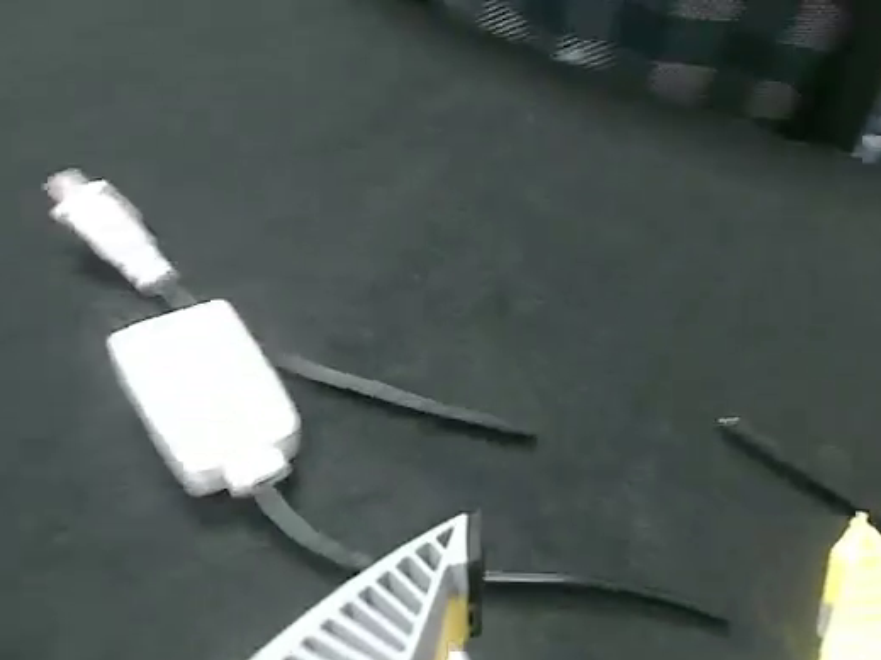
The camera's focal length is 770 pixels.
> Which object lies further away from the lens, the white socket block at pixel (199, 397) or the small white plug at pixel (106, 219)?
the small white plug
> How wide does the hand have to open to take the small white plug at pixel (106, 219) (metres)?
0.019 metres
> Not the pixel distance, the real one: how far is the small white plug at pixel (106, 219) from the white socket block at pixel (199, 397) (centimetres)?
8.2 centimetres
